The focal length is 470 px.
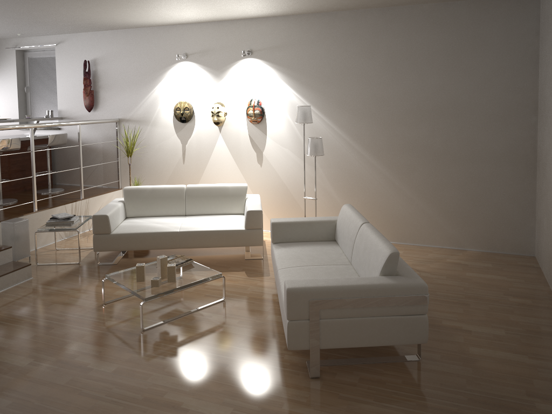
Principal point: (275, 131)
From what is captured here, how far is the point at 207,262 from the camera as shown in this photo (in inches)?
201

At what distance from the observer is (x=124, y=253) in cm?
543

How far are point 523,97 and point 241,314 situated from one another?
12.1 feet

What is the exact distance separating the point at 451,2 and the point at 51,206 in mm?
5348

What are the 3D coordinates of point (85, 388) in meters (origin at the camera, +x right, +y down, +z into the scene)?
(-1.16, 1.56, 2.87)

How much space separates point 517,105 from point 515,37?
73cm

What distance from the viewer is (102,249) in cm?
490

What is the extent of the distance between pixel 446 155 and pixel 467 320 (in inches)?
84.2

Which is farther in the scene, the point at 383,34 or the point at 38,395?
the point at 383,34

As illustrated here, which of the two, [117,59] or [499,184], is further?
[117,59]

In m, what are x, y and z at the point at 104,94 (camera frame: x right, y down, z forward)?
(-2.57, -0.55, 7.08)

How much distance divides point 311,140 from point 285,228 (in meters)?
1.17

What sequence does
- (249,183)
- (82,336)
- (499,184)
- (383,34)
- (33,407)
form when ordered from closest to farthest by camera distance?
(33,407) < (82,336) < (499,184) < (383,34) < (249,183)

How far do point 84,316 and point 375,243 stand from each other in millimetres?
2427

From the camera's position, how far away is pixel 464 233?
537 cm

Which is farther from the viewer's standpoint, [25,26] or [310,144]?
[25,26]

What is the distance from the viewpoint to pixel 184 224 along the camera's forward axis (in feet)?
16.9

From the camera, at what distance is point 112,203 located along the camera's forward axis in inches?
213

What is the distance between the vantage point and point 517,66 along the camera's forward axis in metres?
5.07

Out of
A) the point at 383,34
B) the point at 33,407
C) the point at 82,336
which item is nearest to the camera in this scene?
the point at 33,407

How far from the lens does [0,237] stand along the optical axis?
17.0 feet

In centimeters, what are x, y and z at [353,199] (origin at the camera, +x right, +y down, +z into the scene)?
(96, 84, 581)

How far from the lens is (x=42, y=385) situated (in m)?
2.91
